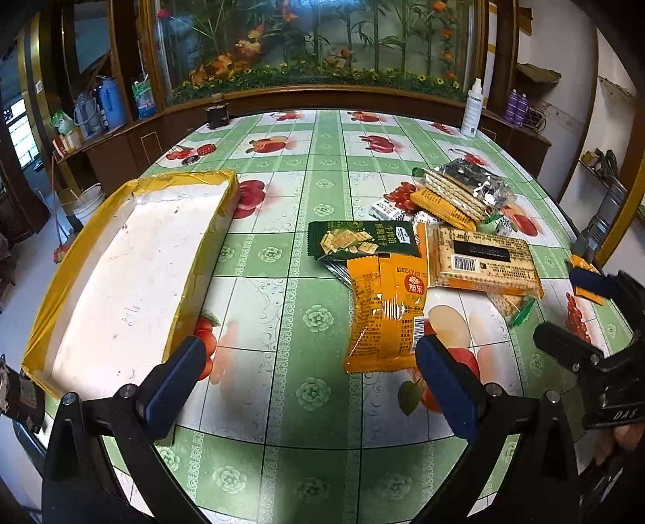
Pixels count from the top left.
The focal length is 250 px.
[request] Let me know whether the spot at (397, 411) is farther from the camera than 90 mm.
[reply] Yes.
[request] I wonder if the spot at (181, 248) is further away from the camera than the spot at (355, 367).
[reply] Yes.
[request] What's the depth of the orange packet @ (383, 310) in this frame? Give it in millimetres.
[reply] 157
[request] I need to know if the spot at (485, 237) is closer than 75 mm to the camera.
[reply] No.
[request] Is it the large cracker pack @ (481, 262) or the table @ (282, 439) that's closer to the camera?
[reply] table
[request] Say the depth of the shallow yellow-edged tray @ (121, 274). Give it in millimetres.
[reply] 220
